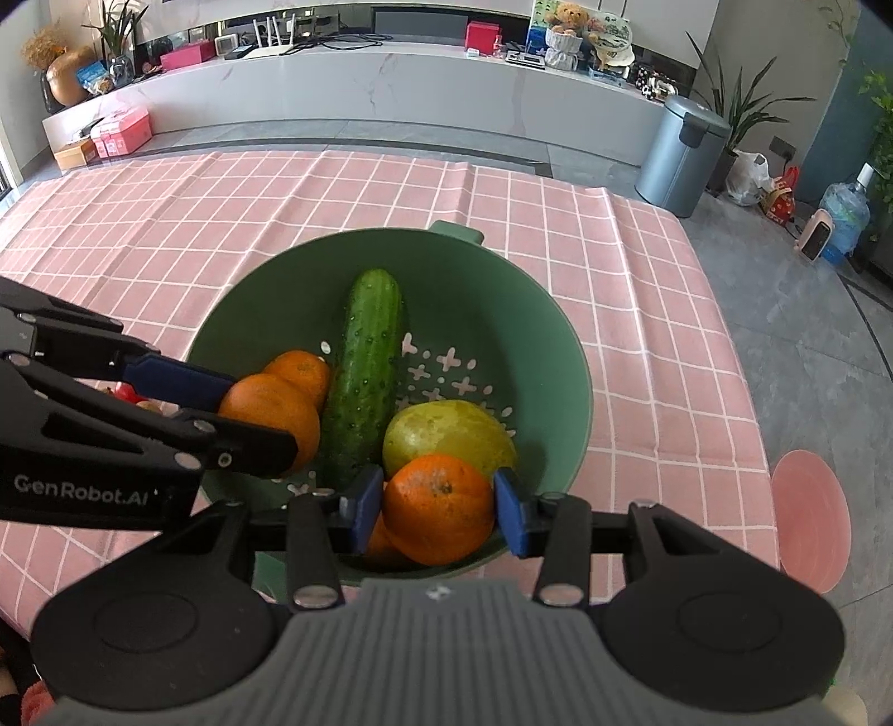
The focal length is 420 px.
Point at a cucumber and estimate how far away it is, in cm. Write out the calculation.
Location: (358, 412)
Endpoints: (334, 373), (396, 387)
Size in the image = sqrt((396 - 334)**2 + (387 - 373)**2) = 64 px
Physical size ~ 3.3 cm
Depth = focal length * physical size / size in the image = 420 * 3.3 / 64 = 21.7 cm
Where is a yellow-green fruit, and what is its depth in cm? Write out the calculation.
Location: (460, 429)
Endpoints: (385, 438), (511, 440)
Size in the image = sqrt((511 - 385)**2 + (440 - 438)**2) = 126 px
Physical size ~ 5.8 cm
Depth = focal length * physical size / size in the image = 420 * 5.8 / 126 = 19.3 cm
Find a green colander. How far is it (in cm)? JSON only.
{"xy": [488, 339], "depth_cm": 25.2}
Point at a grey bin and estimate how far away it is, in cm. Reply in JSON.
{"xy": [690, 139], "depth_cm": 95.5}
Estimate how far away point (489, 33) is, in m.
1.136
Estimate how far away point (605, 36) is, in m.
1.089
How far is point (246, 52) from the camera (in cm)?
119.7
